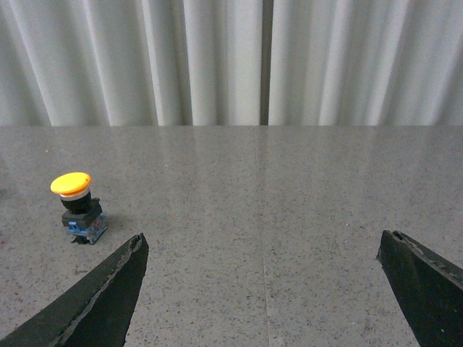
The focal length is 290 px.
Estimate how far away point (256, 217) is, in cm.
37.0
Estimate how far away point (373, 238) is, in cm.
33.6
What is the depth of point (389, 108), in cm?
67.5
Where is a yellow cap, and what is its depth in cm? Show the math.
Pixel: (69, 184)
Opposite edges: (51, 183), (89, 183)
Span in the image = 89 - 51 = 38 px
Physical span ≈ 3.7 cm
Depth = focal length × physical span / span in the image = 290 × 3.7 / 38 = 28.2 cm
